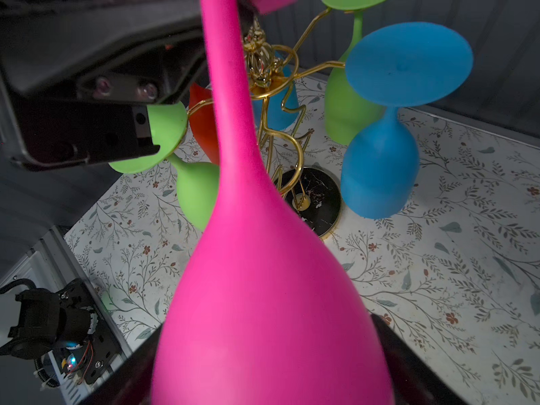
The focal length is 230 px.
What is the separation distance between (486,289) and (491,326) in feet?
0.154

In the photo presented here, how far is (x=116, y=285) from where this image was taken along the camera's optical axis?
19.71 inches

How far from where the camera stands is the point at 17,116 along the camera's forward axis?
0.081 meters

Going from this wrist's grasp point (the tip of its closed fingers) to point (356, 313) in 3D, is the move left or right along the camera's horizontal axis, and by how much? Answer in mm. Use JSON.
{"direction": "right", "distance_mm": 24}

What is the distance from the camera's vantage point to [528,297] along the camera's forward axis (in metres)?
0.315

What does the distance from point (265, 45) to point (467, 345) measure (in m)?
0.434

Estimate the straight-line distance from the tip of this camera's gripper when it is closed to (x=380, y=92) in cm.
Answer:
14.5

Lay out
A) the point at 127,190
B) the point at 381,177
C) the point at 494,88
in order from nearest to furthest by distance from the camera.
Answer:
the point at 381,177 → the point at 494,88 → the point at 127,190

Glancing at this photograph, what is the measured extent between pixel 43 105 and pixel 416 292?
1.460 feet

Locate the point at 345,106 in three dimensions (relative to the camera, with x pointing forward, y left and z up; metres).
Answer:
(0.287, -0.096, 0.116)

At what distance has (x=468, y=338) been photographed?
0.315 m

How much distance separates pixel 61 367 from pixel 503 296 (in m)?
0.765

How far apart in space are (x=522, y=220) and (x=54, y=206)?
1008 mm

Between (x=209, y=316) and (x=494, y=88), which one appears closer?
(x=209, y=316)

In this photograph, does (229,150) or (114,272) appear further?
(114,272)

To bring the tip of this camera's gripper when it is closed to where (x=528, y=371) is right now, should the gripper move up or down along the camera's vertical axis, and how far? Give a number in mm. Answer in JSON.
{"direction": "down", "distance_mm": 153}

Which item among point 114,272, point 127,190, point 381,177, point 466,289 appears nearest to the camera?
point 381,177

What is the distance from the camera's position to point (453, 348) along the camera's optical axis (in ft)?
1.033

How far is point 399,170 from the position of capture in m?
0.212

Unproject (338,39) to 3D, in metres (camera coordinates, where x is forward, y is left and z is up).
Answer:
(0.528, -0.163, 0.363)

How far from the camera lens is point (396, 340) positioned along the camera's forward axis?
2.93 inches

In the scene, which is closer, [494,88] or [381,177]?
[381,177]

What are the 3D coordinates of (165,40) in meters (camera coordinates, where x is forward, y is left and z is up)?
(0.073, 0.034, 0.049)

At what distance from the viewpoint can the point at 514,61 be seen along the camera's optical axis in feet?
1.179

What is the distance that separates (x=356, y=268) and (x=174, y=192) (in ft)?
1.453

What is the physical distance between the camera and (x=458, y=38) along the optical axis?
0.145 meters

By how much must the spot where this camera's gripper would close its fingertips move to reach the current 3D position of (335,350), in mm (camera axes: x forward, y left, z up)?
(-38, -15, 14)
